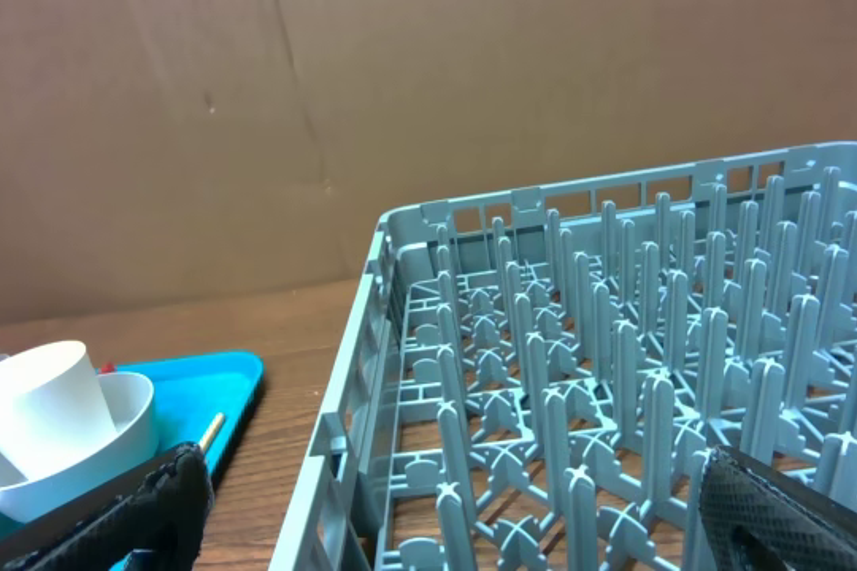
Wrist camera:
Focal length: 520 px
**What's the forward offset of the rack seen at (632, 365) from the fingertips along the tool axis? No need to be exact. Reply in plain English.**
193 mm ahead.

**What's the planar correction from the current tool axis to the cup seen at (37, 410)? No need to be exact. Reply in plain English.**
The gripper should go 271 mm left and 141 mm down.

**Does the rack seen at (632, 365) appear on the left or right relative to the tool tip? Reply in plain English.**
Going by the photo, right.

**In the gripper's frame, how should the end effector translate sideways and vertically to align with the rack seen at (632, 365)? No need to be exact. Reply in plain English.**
Shift 108 mm right and 104 mm down.

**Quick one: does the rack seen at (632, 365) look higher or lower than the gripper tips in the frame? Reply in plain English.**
In the frame, the rack seen at (632, 365) appears higher than the gripper tips.

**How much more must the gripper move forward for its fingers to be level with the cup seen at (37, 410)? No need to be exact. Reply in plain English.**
The cup seen at (37, 410): 193 mm.

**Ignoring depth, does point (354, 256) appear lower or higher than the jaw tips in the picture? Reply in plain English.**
In the picture, point (354, 256) appears higher than the jaw tips.

